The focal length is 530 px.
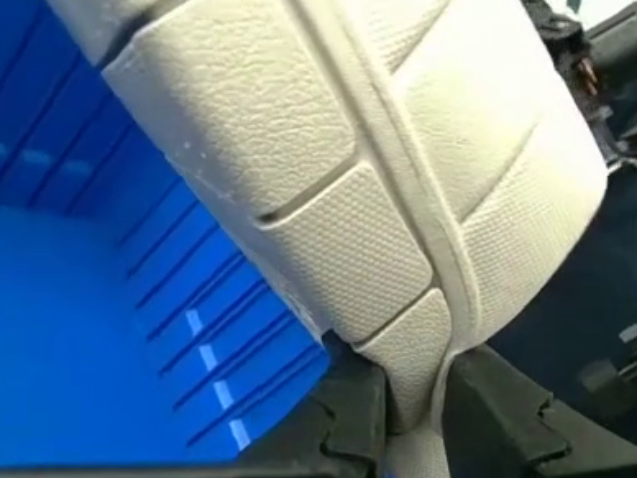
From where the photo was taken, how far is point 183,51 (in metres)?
0.07

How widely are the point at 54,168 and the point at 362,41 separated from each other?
1.346 ft

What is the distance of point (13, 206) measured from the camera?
0.44 meters

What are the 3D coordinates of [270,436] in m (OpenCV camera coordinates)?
(-0.006, 0.024, 0.064)

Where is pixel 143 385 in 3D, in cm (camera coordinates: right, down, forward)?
(-13.7, 11.6, 43.0)

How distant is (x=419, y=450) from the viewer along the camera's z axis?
99mm

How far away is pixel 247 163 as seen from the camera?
0.08m

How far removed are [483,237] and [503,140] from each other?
17mm

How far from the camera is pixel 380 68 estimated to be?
76 millimetres

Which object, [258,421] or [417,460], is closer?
[417,460]

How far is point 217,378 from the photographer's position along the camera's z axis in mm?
411

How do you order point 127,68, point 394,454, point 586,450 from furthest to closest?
point 394,454
point 127,68
point 586,450

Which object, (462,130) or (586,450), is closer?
(586,450)

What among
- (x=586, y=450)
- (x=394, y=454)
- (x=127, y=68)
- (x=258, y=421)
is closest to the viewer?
(x=586, y=450)

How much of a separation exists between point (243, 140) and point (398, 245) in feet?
0.09

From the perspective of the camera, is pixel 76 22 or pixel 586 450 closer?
pixel 586 450

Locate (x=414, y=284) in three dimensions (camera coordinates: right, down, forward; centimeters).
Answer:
(1.6, 0.8, 8.8)

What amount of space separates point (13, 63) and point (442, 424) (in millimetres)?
358

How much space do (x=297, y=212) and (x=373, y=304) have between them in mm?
20

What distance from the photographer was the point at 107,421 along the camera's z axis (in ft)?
1.28

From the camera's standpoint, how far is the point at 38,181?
43.1cm

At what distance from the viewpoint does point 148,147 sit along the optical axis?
45.3cm

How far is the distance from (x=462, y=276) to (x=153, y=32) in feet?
0.19
